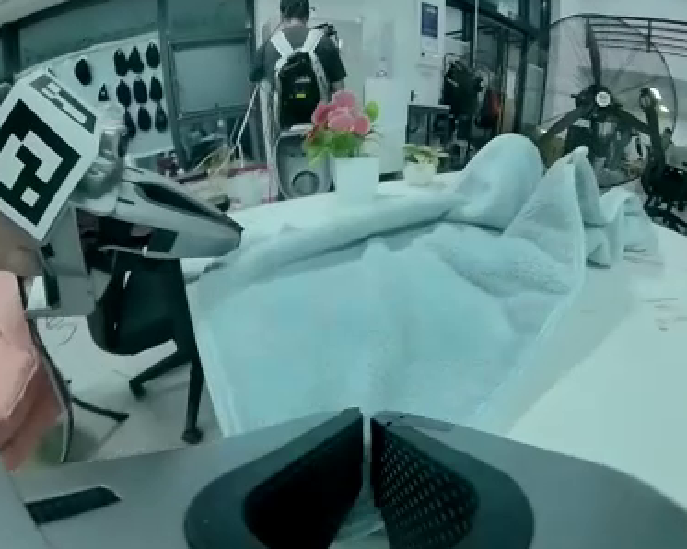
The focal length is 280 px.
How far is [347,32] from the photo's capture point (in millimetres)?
2131

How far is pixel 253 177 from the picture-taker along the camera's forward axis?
2.639 metres

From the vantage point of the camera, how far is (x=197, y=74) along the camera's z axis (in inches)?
93.30

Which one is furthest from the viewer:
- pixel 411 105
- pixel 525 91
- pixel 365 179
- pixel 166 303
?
pixel 525 91

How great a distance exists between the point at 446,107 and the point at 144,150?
3527 millimetres

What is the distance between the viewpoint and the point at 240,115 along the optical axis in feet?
8.719

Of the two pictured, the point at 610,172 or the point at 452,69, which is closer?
the point at 610,172

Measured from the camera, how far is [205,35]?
221.1 cm

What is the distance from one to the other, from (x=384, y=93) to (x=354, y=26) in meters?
0.716

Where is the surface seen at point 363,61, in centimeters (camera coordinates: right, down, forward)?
(16.5, -210.3, 235.9)

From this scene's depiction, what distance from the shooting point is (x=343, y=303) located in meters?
0.202

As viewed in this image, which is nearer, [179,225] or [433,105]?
[179,225]

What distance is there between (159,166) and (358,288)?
329.6 cm

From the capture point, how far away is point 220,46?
91.77 inches

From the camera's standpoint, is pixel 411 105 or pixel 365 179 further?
pixel 411 105

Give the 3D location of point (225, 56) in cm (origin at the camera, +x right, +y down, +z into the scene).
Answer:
(-127.1, -227.1, 239.4)

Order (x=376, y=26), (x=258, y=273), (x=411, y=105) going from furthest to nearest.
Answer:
(x=411, y=105)
(x=376, y=26)
(x=258, y=273)

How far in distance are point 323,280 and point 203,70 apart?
3343mm

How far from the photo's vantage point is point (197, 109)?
2522 mm

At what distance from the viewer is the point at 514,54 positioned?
369.9 centimetres

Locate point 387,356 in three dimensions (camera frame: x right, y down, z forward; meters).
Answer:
(0.026, 0.049, 0.159)

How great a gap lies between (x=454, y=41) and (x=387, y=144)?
2337 mm

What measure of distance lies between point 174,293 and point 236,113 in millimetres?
2743
